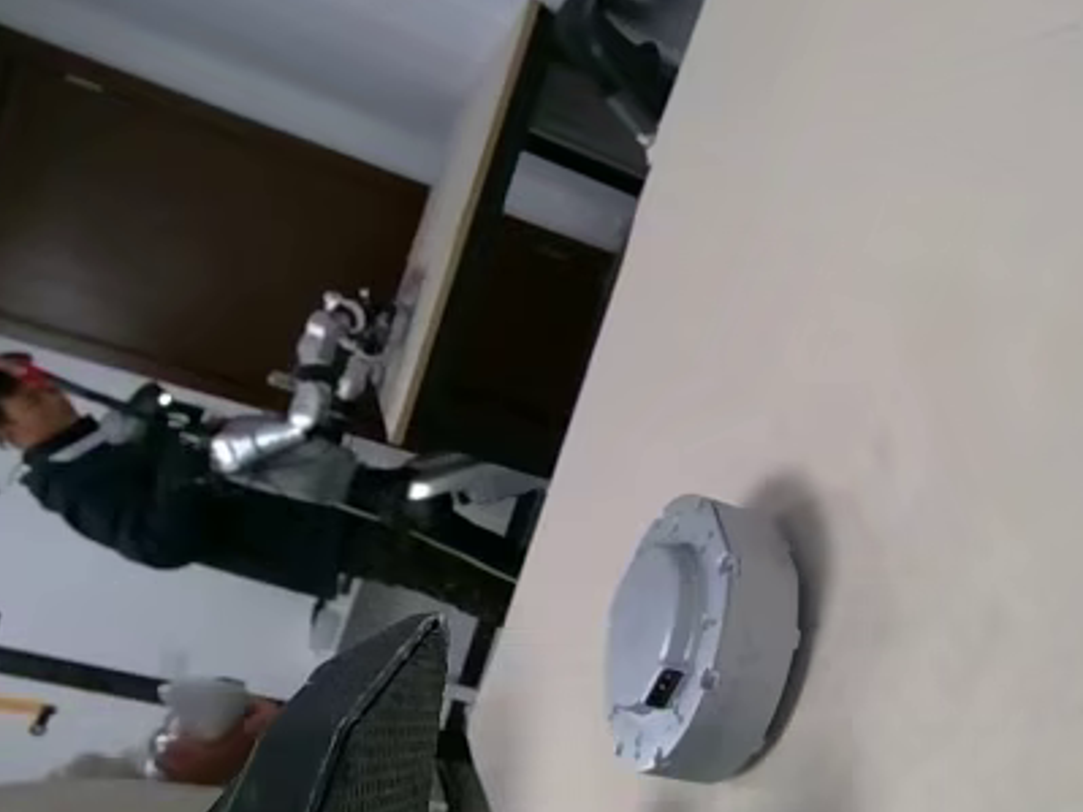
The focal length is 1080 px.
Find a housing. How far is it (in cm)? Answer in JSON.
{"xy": [704, 634], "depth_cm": 32.5}
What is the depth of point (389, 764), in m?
0.084
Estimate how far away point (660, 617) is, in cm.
33.8
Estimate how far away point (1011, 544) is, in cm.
24.8
